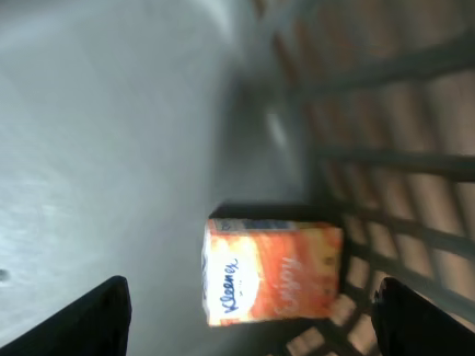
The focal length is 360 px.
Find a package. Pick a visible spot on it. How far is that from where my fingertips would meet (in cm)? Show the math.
Where the fingertips would meet: at (246, 297), depth ≈ 9.5 cm
Package: at (270, 257), depth ≈ 19.3 cm
Ahead = object depth - fingertip depth = 19.3 - 9.5 = 9.8 cm
Right of the fingertips ≈ 1.2 cm
Down from the fingertips ≈ 1.3 cm
Distance = √(ahead² + right² + down²) = √(9.8² + 1.2² + 1.3²) = 10.0 cm
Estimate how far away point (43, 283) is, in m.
0.193
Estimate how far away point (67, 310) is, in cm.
7.3
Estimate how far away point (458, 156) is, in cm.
11.4
